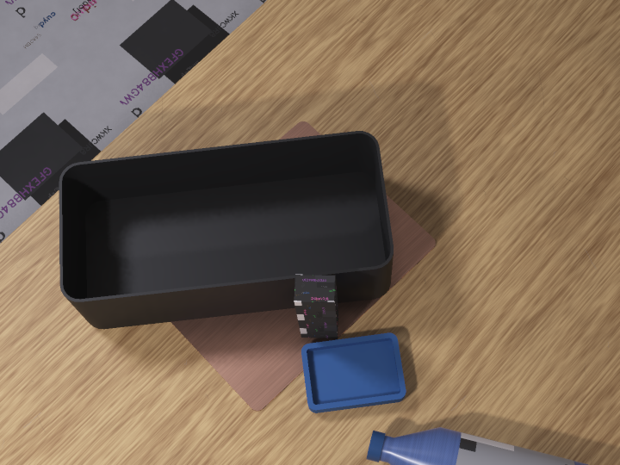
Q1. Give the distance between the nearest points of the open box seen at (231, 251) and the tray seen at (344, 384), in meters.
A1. 0.04

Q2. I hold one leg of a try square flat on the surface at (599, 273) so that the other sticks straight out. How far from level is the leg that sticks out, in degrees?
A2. 90

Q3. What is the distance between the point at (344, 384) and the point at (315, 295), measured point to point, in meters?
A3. 0.14

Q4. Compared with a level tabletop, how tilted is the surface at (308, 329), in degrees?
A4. 90

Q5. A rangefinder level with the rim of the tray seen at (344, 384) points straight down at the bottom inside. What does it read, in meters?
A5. 0.01

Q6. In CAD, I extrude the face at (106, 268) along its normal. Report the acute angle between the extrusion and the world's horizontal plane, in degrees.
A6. 90

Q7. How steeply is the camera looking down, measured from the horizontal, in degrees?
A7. 68

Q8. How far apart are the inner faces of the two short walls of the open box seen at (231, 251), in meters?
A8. 0.34

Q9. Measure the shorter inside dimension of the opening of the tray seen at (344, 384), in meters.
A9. 0.06

